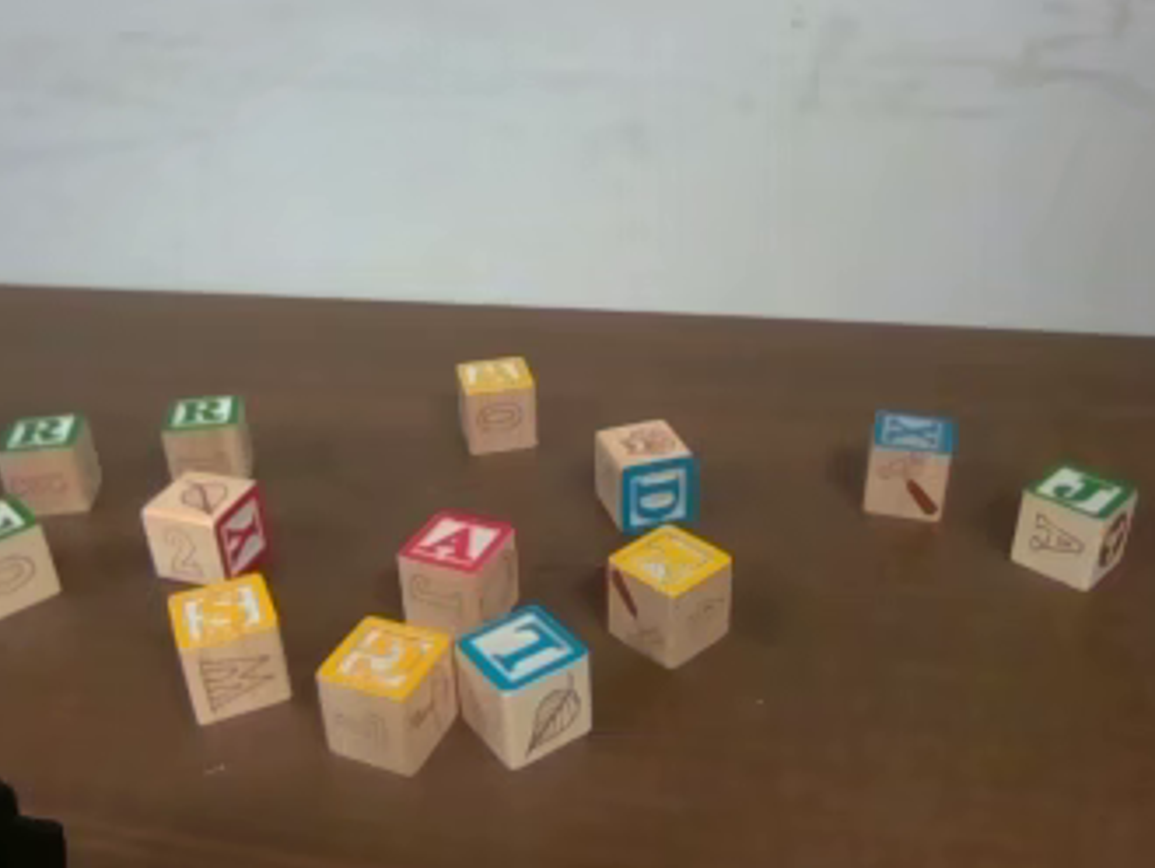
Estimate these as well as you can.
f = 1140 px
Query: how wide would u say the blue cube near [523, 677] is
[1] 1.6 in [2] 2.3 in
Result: 1
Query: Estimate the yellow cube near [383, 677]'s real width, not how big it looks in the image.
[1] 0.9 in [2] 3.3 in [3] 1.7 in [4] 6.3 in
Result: 3
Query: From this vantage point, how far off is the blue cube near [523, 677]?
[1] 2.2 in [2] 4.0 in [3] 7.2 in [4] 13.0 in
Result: 4
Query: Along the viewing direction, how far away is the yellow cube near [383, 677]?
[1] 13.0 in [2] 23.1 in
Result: 1
